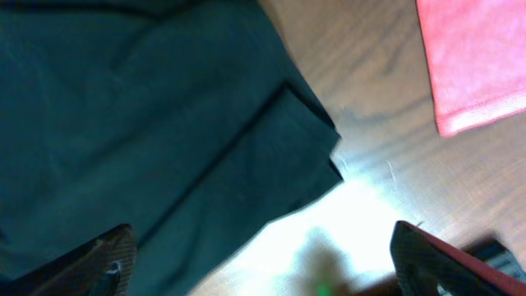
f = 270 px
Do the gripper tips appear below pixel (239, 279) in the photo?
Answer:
no
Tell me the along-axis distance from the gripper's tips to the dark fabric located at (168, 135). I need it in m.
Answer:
0.163m
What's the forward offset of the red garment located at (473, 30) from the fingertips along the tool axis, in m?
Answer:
0.165m
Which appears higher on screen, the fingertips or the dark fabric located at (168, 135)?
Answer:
the dark fabric located at (168, 135)
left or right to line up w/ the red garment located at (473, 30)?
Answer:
right
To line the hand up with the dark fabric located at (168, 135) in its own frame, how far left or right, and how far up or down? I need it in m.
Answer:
left 0.088m; down 0.024m
